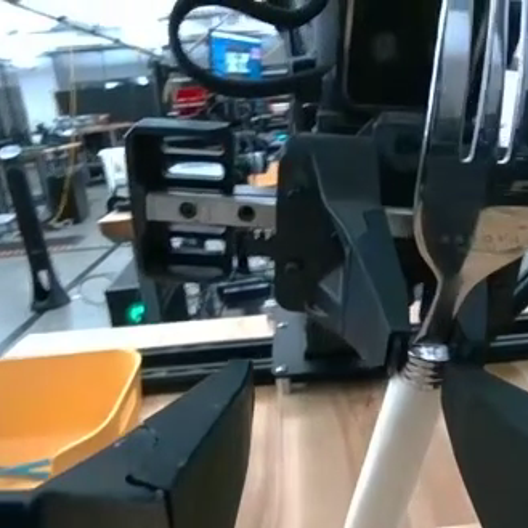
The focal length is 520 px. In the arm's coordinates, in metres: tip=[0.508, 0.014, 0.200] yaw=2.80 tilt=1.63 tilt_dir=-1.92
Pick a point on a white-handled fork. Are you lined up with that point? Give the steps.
White-handled fork: pixel (434, 361)
Spot straight below the gripper: below the image
Error right in the image: about 0.016 m
Error up in the image: about -0.001 m
Image right, in the arm's axes = (cos(yaw), sin(yaw)) = (cos(2.80), sin(2.80)) = (-0.942, 0.335)
Image up, in the arm's axes = (-sin(yaw), cos(yaw)) = (-0.335, -0.942)
Move = error right * image right + error up * image up = 0.016 * (-0.942, 0.335) + (-0.001) * (-0.335, -0.942) = (-0.015, 0.006) m
New position = tip + move = (0.508, 0.014) + (-0.015, 0.006) = (0.493, 0.020) m
Distance to move = sqrt((-0.015)^2 + 0.006^2) = 0.016 m
Lined up (within 0.02 m)? 0.016 < 0.02, so yes
